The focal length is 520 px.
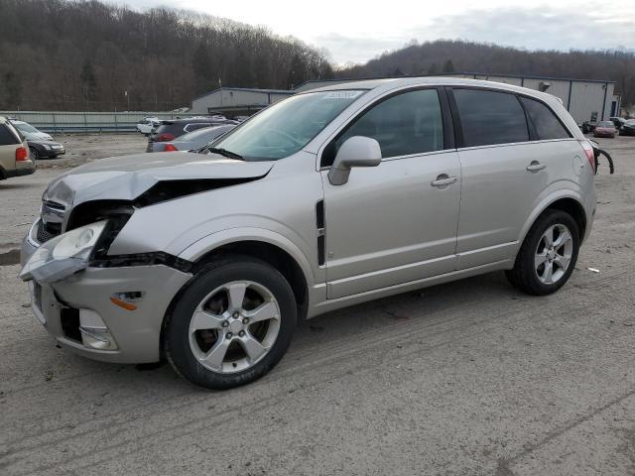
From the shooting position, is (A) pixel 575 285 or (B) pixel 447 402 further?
(A) pixel 575 285

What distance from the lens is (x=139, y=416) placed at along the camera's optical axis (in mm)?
2885

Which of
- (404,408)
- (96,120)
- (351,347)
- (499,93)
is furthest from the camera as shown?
(96,120)

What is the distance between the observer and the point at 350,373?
11.0 feet

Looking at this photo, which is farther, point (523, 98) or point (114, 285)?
point (523, 98)

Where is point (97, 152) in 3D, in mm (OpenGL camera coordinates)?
(-11153, 4356, -26453)

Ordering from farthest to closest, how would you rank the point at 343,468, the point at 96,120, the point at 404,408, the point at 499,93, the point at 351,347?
the point at 96,120 > the point at 499,93 > the point at 351,347 > the point at 404,408 > the point at 343,468

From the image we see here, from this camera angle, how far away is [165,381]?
3.23 m

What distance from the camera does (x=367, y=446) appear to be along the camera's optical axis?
8.65 ft

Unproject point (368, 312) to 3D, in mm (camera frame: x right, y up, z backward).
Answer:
(427, -626, -4359)

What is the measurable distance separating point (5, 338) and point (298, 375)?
2.19m

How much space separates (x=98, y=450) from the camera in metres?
2.59

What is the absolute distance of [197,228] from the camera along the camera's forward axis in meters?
2.86

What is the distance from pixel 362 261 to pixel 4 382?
93.2 inches

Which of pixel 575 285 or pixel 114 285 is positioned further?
pixel 575 285

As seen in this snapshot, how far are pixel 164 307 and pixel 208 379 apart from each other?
524 millimetres

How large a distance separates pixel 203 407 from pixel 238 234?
100 cm

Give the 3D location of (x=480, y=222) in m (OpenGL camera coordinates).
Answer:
(1.29, 0.12, -4.11)

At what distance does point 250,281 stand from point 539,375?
6.36 feet

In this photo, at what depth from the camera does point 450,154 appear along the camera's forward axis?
392 centimetres

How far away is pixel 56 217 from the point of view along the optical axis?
3.16 meters

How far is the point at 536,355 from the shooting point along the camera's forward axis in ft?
11.8

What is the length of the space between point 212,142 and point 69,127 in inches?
2152
